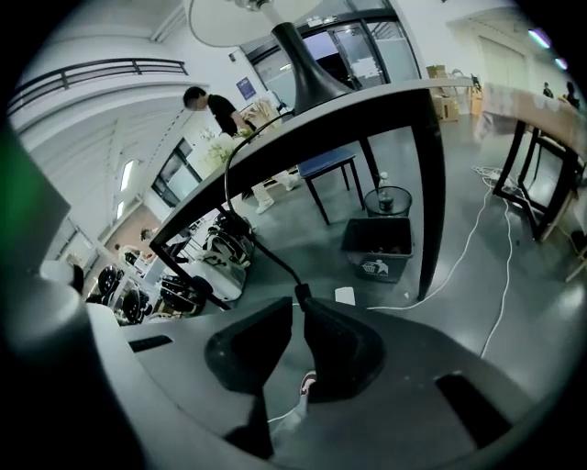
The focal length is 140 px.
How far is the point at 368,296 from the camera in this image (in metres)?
0.598

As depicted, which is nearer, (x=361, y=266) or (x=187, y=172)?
(x=361, y=266)

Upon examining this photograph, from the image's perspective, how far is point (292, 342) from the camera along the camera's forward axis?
0.591 meters

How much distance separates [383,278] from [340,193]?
0.938 m

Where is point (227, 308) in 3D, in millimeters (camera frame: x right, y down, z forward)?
(-517, 582, 890)

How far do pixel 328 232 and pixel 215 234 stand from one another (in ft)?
2.889

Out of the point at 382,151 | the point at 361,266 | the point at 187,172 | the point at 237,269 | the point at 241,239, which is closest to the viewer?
the point at 361,266

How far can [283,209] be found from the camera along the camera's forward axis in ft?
5.235

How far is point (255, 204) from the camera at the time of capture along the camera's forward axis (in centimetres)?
217.3

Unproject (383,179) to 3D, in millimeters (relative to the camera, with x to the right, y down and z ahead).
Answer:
(475, -282, 668)

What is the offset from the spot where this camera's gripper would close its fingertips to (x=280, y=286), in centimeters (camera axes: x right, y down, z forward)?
(-10.9, 32.5, 78.6)

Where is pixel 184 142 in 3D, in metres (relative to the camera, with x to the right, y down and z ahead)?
(-3.223, -2.516, 2.925)

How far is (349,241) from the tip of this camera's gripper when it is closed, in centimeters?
55.0

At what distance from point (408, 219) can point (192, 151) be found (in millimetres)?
4605

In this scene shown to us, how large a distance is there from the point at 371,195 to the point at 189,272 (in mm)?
1334

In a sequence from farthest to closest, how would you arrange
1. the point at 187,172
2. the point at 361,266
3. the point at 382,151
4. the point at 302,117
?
the point at 187,172 > the point at 382,151 > the point at 361,266 > the point at 302,117

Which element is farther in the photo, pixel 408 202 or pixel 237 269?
pixel 237 269

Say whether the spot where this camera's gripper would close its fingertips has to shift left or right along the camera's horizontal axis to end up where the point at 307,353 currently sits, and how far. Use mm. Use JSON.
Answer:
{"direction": "right", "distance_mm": 55}

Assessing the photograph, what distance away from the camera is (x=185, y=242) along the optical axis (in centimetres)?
249.8

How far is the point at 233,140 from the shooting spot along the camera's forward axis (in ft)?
1.004

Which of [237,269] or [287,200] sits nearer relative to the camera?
[237,269]

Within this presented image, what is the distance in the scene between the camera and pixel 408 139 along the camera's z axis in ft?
4.945

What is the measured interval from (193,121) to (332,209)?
4090 millimetres

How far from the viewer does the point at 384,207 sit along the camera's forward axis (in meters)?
0.763

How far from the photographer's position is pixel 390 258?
42.8 cm

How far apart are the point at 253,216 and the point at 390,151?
205.4cm

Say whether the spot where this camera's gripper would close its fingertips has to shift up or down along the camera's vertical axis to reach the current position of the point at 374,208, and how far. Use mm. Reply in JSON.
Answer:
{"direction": "up", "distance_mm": 183}
